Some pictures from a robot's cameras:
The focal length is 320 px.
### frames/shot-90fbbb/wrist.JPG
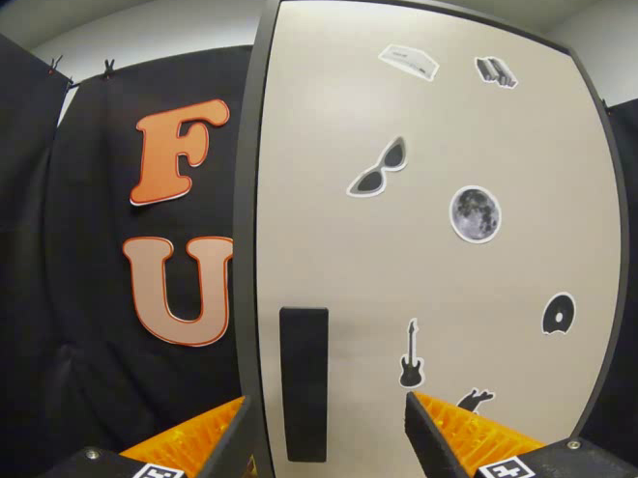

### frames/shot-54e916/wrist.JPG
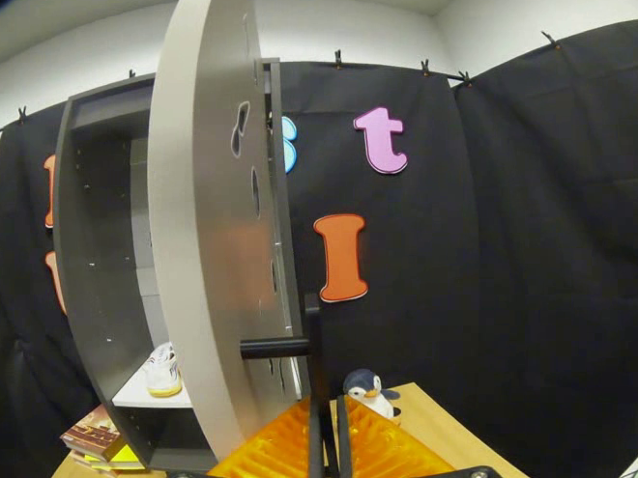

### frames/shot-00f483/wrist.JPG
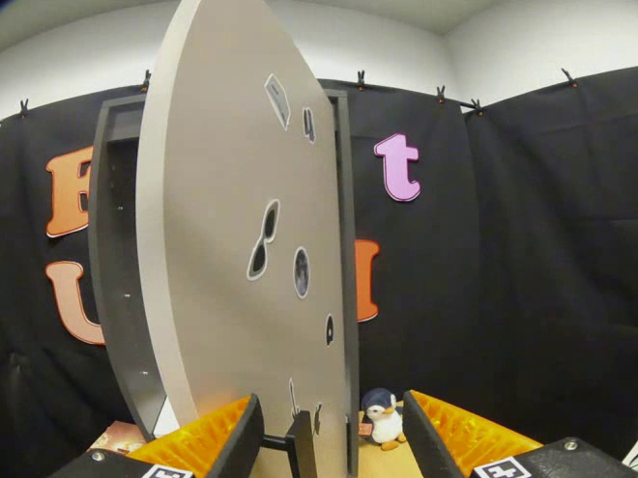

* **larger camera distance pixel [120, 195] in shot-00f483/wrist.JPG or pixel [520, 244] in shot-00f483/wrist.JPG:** pixel [520, 244] in shot-00f483/wrist.JPG
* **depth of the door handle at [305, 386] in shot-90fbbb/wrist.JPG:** 20.0 centimetres
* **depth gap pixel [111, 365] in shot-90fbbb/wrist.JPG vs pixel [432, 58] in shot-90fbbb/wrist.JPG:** 43.3 centimetres
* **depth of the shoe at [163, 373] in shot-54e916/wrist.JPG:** 42.8 centimetres
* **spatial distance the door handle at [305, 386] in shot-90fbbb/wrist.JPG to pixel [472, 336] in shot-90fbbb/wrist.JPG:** 13.1 centimetres
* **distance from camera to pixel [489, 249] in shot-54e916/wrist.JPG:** 98.2 centimetres
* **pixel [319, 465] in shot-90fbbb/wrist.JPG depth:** 19.9 centimetres
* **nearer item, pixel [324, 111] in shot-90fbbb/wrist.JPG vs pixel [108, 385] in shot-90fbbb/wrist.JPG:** pixel [324, 111] in shot-90fbbb/wrist.JPG
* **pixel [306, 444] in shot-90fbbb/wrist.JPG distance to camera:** 19.8 centimetres
